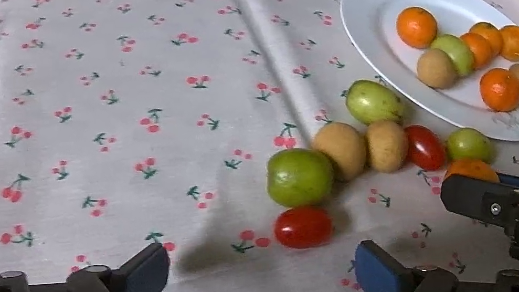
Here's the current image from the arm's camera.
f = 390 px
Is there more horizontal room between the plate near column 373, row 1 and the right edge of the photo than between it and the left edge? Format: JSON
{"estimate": "no"}
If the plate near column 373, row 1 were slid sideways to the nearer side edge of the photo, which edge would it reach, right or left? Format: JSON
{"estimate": "right"}
